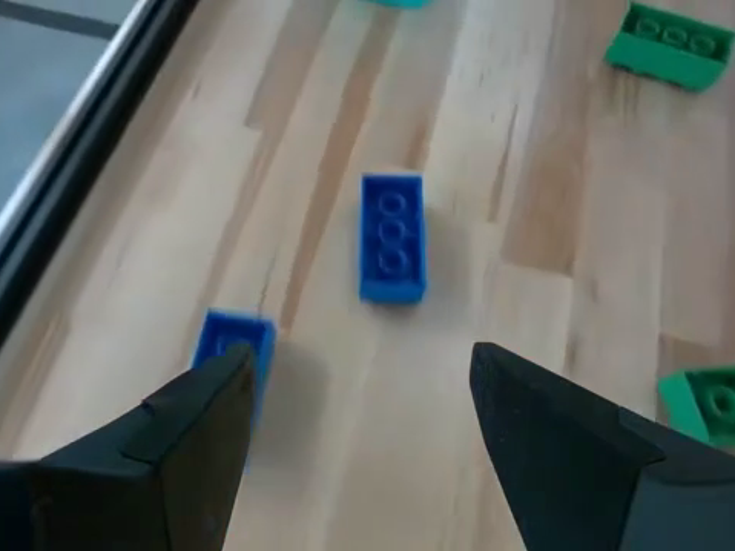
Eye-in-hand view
Operator: Direction in the image for moving the small blue plastic brick at pixel (393, 224) to the green block at pixel (672, 48)? Answer up or down.
Robot: up
Operator: Along the gripper's pointing axis, does a displacement of 7 inches bring the fingertips beyond the plane level with the green block at pixel (672, 48)? Return a boolean.
Robot: false
Operator: Compared with the green block at pixel (672, 48), which side is the small blue plastic brick at pixel (393, 224) on in the image, left or right?
Robot: left
